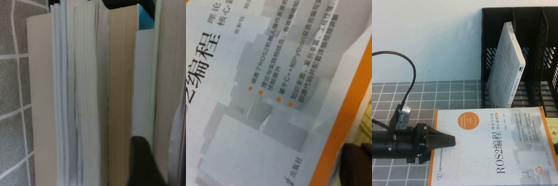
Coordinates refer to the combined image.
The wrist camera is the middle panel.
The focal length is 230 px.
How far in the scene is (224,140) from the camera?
15.2 cm

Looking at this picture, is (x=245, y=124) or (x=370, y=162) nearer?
(x=370, y=162)

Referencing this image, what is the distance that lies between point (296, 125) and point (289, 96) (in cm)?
1.7

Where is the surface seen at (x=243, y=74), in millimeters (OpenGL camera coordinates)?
(-23, 12, -154)

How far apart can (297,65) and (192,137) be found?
0.290ft

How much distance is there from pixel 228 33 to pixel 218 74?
3.0 cm

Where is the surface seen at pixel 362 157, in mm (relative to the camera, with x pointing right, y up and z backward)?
(34, -27, -100)

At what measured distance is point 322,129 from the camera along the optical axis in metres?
0.131

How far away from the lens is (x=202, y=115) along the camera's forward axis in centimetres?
16.2

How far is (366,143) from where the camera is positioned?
0.393ft

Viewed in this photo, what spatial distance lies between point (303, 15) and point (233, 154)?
96 millimetres

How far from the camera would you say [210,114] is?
0.159m

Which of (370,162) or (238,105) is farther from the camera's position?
(238,105)

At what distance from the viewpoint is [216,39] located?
167 mm

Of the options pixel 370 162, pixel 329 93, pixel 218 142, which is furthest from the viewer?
pixel 218 142

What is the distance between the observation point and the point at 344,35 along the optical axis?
0.133 m

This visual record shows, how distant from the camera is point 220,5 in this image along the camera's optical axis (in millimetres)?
171
